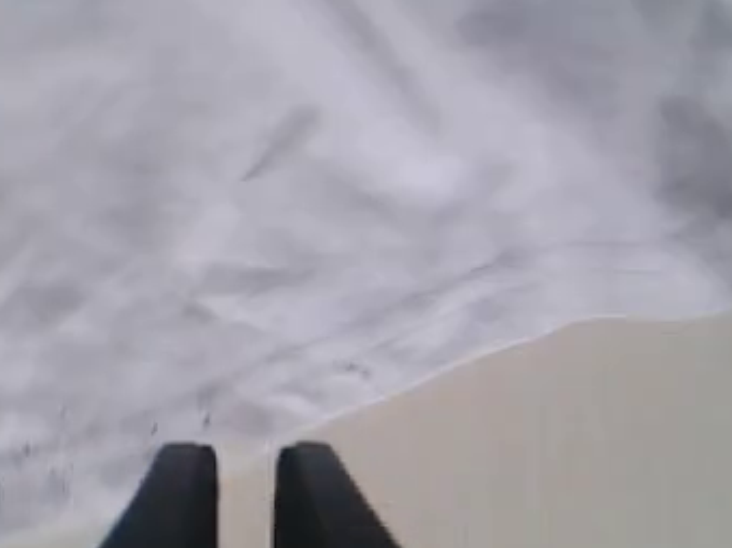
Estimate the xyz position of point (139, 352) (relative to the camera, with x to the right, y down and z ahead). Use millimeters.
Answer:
(-50, 18, 232)

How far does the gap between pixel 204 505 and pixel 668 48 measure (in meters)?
0.204

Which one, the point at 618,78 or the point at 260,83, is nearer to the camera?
the point at 260,83

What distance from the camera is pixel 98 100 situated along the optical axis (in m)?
0.220

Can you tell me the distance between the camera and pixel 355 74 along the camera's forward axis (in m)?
0.239

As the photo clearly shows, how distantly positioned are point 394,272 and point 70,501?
8.9cm

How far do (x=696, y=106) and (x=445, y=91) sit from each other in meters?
0.067

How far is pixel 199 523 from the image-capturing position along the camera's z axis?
0.096 metres

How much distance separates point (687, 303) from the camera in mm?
279

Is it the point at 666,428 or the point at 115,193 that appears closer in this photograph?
the point at 115,193

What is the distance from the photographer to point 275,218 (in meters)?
0.239

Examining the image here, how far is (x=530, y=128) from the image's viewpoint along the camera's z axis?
0.844 ft

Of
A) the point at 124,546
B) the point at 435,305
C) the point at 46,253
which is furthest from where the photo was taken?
the point at 435,305

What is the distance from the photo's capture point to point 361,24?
238mm

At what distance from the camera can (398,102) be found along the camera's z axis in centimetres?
24.4

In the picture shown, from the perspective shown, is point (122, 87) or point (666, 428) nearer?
point (122, 87)

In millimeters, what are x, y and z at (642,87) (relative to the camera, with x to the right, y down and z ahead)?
(66, -46, 267)

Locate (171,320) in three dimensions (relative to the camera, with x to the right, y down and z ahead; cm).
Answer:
(-4.3, 1.0, 23.3)

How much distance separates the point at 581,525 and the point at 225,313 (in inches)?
4.21

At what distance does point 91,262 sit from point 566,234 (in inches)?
4.50

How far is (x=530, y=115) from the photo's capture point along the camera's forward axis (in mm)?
257

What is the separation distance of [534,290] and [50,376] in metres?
0.116

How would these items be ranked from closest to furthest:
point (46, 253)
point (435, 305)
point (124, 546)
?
point (124, 546), point (46, 253), point (435, 305)
